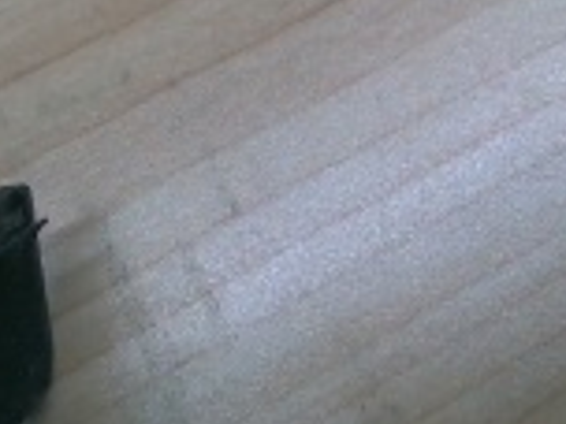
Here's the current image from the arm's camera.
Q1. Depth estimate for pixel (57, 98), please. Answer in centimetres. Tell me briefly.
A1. The camera is separated from pixel (57, 98) by 11.1cm.

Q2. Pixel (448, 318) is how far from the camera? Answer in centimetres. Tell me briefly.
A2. The z-distance from the camera to pixel (448, 318) is 9.9cm.

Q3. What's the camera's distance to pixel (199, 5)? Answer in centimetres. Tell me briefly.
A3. From the lens, pixel (199, 5) is about 11.2cm away.

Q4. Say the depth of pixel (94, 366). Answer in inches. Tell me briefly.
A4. Seen from the camera, pixel (94, 366) lies at a depth of 4.0in.

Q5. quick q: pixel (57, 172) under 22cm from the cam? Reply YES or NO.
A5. YES

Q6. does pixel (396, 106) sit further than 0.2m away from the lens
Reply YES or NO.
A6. NO

